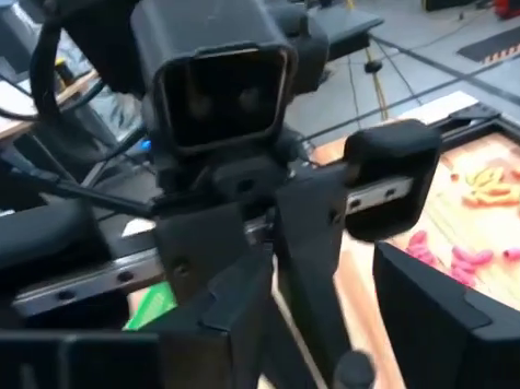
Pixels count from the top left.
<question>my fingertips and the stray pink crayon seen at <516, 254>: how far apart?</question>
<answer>362 millimeters.</answer>
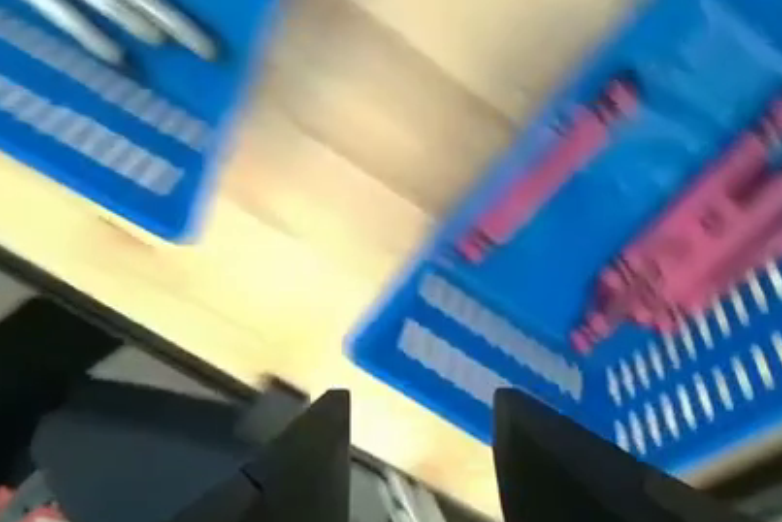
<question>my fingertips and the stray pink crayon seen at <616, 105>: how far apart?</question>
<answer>128 millimeters.</answer>
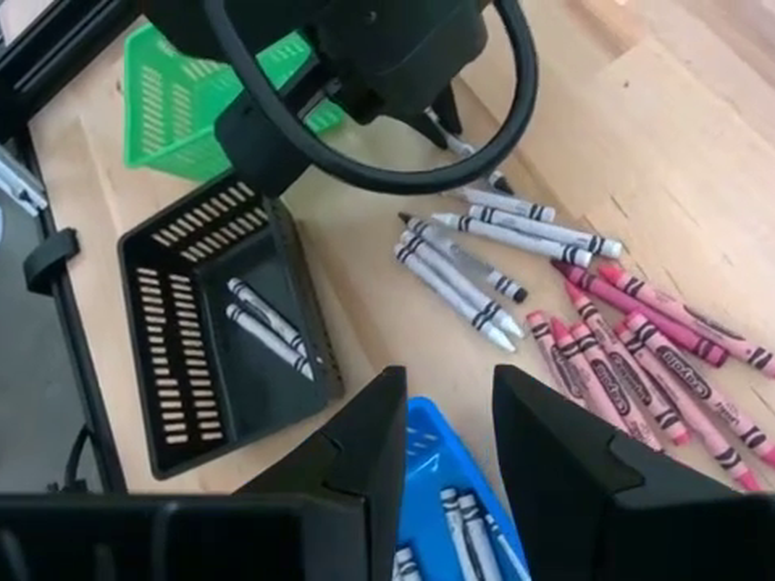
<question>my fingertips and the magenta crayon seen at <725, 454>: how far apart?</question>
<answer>177 millimeters.</answer>
